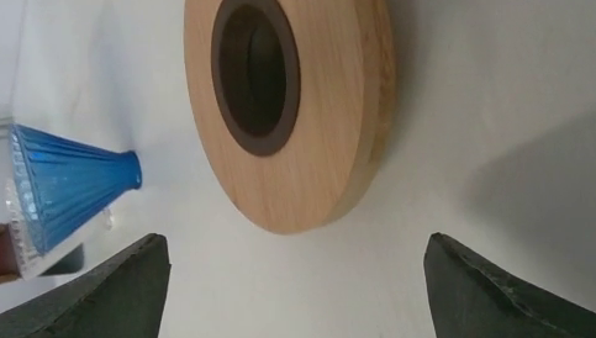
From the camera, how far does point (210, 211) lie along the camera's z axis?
310 mm

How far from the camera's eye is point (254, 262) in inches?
10.83

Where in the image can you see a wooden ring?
(294, 61)

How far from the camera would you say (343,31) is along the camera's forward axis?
0.499 ft

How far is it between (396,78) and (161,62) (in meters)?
0.203

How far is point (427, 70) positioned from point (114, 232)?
1.369ft

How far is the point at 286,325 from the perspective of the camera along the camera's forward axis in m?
0.258

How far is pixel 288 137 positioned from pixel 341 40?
0.043 metres

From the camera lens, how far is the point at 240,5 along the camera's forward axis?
0.638 feet

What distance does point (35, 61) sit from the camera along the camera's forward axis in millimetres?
676

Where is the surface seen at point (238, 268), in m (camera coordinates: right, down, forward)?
(-0.032, 0.055, 0.291)

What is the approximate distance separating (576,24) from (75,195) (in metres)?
0.335

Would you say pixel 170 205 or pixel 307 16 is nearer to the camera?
pixel 307 16

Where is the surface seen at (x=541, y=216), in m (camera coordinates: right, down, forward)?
(0.063, 0.012, 0.136)

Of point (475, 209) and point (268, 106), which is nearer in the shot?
point (475, 209)

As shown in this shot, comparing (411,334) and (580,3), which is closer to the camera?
(580,3)

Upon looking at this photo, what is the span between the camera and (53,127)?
65.6 cm

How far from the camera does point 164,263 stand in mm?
146
